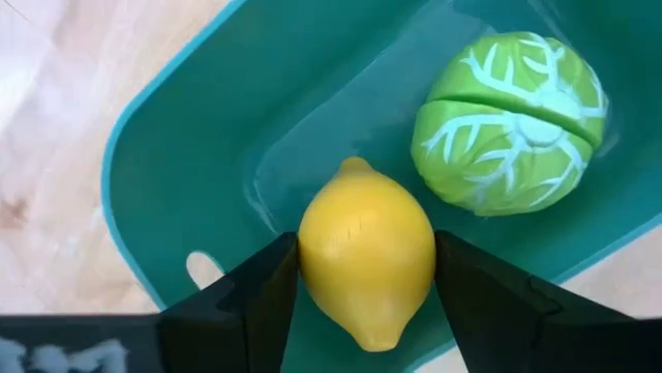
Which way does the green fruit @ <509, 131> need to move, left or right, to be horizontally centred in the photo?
left
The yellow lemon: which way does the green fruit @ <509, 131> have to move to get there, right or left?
left
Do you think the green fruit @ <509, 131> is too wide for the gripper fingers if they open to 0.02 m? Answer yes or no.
yes
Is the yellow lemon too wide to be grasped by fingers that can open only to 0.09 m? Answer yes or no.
no
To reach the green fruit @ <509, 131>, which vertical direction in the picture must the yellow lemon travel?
up
